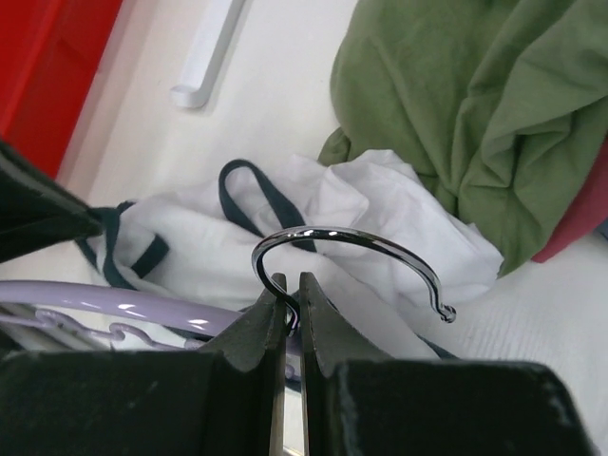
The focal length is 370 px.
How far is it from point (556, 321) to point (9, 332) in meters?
0.505

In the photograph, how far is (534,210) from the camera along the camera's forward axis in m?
0.247

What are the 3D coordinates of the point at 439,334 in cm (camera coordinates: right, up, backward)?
(10.3, -7.9, -28.3)

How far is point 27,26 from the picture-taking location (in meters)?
0.502

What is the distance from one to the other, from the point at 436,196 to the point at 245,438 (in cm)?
27.7

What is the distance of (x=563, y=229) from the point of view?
0.247 m

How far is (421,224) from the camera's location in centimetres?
25.5

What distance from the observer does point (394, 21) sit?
28.2cm

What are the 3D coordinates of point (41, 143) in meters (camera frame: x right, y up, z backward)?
(-0.282, 0.093, -0.394)

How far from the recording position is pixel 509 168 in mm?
241

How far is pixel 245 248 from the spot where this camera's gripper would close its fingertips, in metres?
0.119

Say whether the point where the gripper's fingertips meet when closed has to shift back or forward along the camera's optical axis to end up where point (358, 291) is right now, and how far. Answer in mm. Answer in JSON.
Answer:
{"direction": "forward", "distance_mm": 75}

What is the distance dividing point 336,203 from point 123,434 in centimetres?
24.5

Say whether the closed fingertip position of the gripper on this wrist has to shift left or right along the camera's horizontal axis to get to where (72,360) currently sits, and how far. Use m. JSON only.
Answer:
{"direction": "left", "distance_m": 0.017}

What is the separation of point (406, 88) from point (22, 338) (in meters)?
0.439

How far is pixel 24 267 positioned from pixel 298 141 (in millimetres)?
332

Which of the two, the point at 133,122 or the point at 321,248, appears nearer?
the point at 321,248

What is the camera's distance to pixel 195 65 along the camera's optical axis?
38.9 centimetres

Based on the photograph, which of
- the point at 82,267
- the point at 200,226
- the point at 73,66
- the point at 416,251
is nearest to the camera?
the point at 416,251

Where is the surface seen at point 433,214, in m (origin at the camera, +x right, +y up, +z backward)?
(0.089, 0.012, -0.254)

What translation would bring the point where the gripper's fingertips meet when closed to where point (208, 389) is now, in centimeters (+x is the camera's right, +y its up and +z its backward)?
(-0.5, 0.6, 11.7)

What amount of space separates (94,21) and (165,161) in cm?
20.1

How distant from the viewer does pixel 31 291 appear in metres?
0.158

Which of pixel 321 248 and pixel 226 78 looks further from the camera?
pixel 226 78

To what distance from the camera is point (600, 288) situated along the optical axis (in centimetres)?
26.3

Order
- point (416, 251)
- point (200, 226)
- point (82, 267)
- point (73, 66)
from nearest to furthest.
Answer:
point (416, 251)
point (200, 226)
point (82, 267)
point (73, 66)
